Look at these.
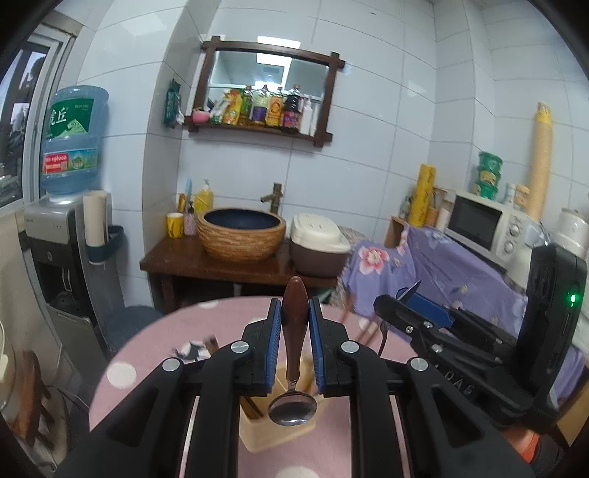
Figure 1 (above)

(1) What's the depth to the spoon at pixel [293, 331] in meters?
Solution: Estimated at 0.115 meters.
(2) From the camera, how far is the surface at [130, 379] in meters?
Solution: Somewhere near 0.302 meters.
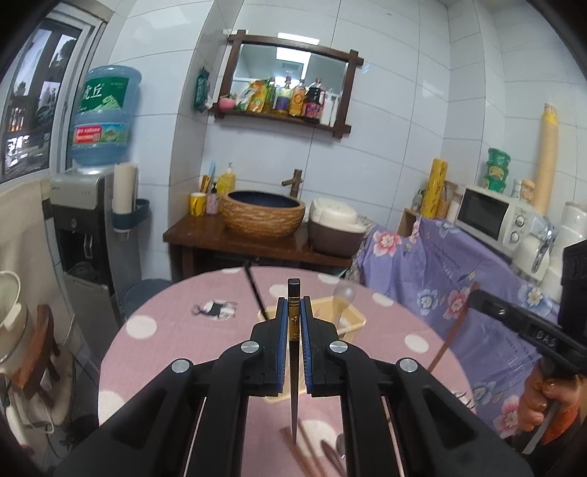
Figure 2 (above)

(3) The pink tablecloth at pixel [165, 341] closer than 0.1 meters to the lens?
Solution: No.
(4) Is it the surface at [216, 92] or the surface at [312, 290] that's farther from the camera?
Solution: That would be the surface at [216, 92].
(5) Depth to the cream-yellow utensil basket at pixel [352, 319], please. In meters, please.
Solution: That's 0.320 meters.
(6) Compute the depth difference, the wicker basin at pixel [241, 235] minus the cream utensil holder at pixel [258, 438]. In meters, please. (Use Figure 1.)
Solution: The gap is 0.570 meters.
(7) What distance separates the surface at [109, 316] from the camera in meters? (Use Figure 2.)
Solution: About 0.669 meters from the camera.
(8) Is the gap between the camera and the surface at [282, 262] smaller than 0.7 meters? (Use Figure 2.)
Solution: No.
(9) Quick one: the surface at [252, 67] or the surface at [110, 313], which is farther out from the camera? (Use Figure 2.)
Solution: The surface at [252, 67] is further.
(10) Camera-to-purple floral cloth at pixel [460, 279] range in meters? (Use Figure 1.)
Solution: Estimated at 0.761 meters.
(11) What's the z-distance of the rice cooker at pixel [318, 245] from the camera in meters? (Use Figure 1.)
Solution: Its depth is about 0.791 meters.
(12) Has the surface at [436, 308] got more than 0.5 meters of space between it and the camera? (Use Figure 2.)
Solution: Yes.
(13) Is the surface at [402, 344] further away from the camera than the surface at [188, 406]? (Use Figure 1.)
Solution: Yes.
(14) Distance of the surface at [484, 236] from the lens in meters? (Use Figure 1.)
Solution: The camera is 0.742 meters from the surface at [484, 236].
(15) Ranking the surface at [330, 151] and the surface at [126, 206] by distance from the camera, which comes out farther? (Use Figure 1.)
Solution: The surface at [330, 151], I'd say.
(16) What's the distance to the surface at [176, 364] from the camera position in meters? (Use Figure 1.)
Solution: 0.065 meters, roughly.
